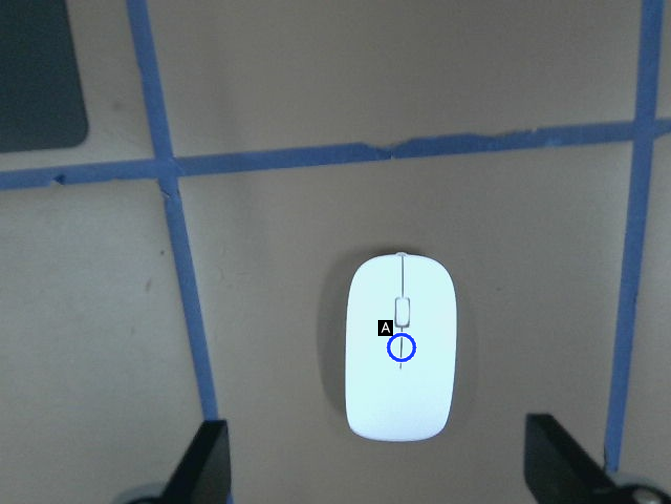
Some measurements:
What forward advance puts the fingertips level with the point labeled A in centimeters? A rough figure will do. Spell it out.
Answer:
nine centimetres
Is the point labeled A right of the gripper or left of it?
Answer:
right
